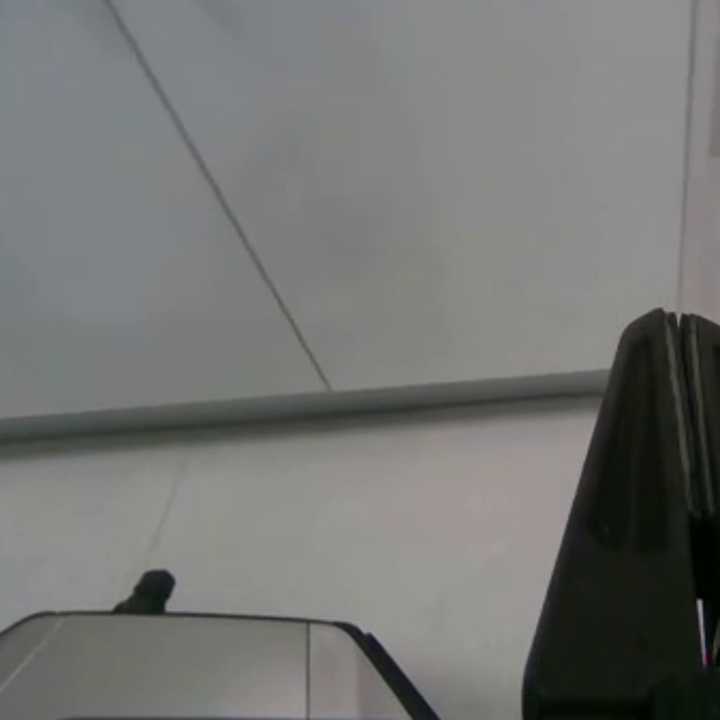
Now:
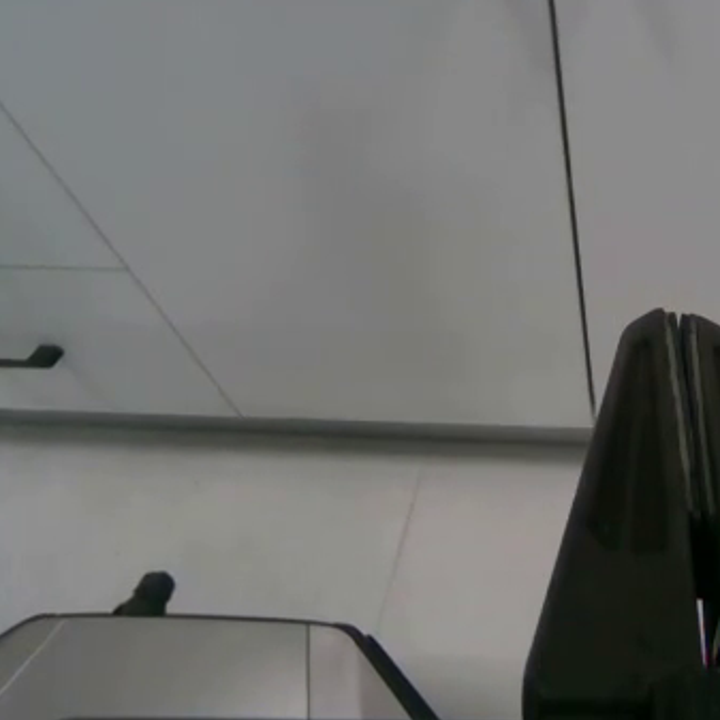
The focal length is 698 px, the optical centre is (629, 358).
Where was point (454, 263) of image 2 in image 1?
[121, 240]
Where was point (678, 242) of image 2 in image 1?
[316, 198]
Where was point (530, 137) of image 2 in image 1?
[134, 110]
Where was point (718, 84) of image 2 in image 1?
[278, 45]
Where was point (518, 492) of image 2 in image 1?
[282, 465]
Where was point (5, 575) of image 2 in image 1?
out of view
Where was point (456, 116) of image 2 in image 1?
[53, 95]
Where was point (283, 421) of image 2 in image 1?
[50, 427]
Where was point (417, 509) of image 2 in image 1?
[183, 492]
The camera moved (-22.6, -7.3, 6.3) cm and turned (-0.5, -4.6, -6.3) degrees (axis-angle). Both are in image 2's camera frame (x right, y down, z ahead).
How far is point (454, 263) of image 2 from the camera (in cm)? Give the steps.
Match in image 1: (121, 240)
Lens distortion: too large to triangulate
Depth by eye ≈ 53.7 cm
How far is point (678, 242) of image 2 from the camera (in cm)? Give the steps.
Match in image 1: (316, 198)
Lens distortion: small
With the camera's turn undone = (316, 198) rotated by (0.5, 4.6, 6.3) degrees = (399, 167)
Shift in x = 399 − 678 = -279 px
Pixels from centre = 399 − 629 = -230 px
Depth = (focal length × move right − pixels from centre × move ahead) / shift = (698 × (-22.6) − (-230) × 6.3) / (-279) = (-15774.8 − (-1449)) / (-279) = -14325.8 / (-279) = 51.3 cm
